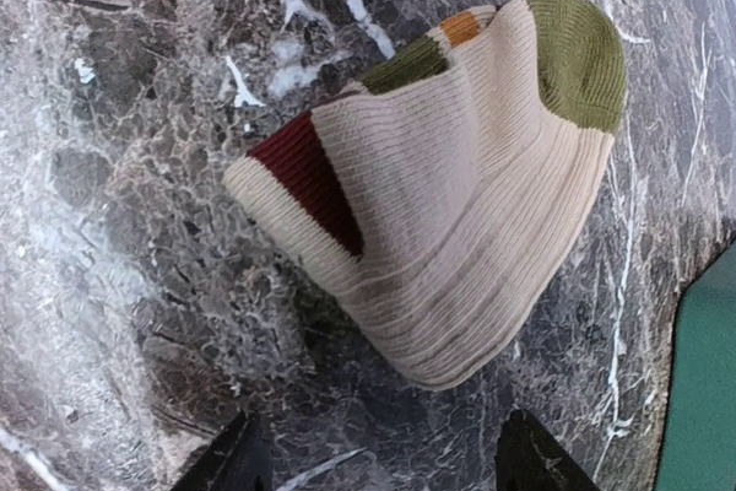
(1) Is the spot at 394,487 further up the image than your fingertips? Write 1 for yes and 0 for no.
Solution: 0
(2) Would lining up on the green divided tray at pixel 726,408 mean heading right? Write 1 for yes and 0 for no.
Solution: 1
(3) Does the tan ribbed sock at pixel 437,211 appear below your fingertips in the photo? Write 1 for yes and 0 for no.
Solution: 0
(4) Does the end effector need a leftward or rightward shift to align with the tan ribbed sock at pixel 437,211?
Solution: right
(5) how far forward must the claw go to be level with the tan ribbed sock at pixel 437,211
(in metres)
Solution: approx. 0.046 metres
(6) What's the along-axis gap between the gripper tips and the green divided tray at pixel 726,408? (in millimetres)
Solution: approx. 71 millimetres
